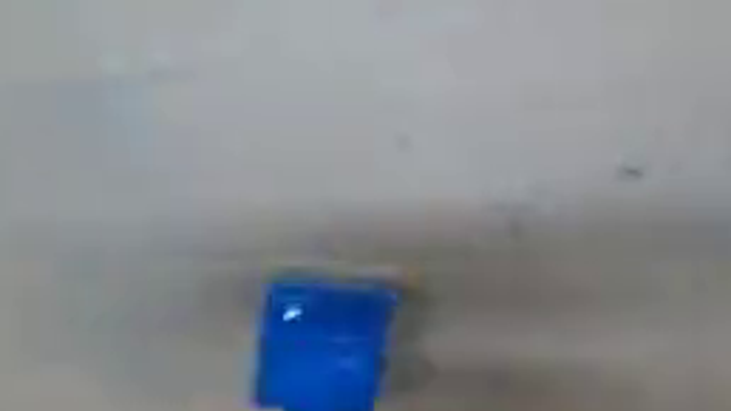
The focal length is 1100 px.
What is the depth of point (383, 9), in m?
0.302
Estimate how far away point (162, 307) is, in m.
0.309
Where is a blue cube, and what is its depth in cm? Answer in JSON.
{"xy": [327, 327], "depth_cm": 26.6}
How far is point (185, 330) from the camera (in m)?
0.309
